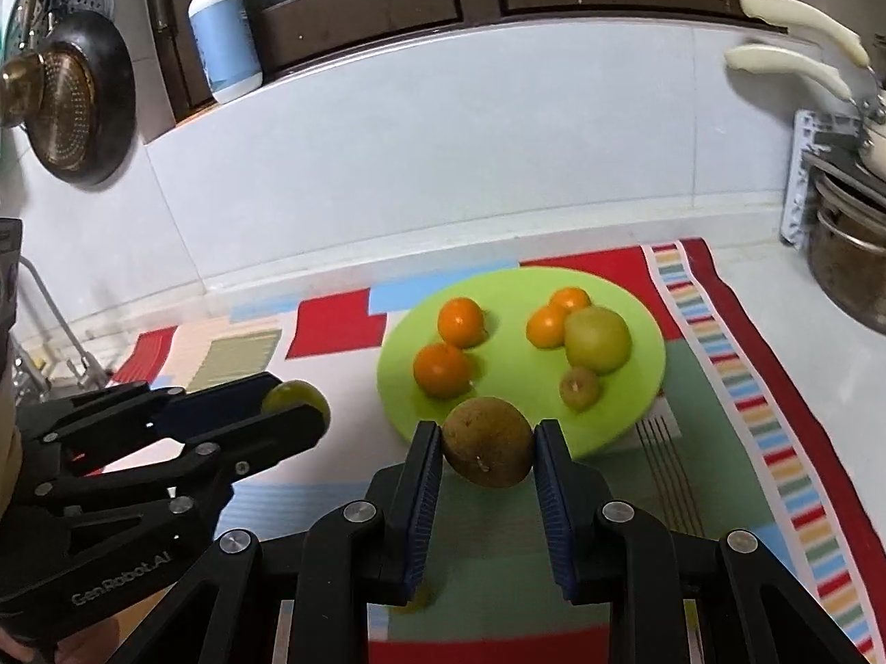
The soap pump bottle at (216, 9) lands on which side, left or right, if the image is flipped top-to-bottom?
Left
Would pushing the larger yellow-green fruit at (596, 334) to the right, as seen from the camera, move it toward the soap pump bottle at (216, 9)?
No
Would a gripper nudging the larger yellow-green fruit at (596, 334) straight to the image's vertical midline push it left or right?
Left
